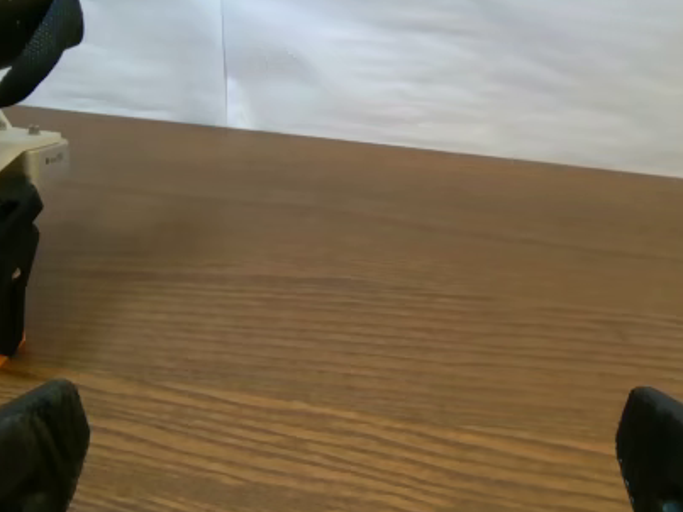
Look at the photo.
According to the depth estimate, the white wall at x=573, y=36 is 52.5 centimeters from the camera.
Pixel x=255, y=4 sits 55.9 centimeters from the camera.
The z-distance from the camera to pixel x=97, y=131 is 60.7 centimeters.
